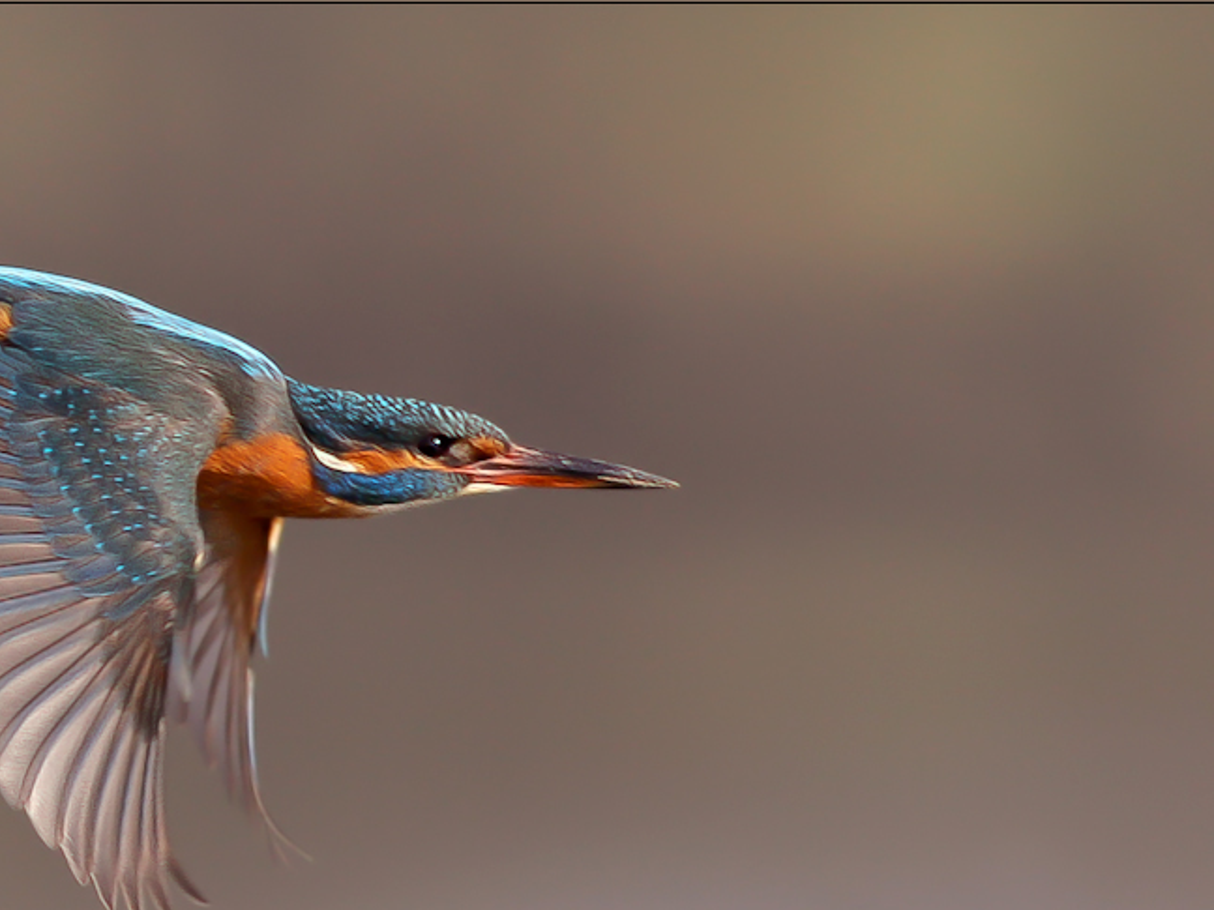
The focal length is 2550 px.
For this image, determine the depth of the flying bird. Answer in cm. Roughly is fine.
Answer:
47 cm
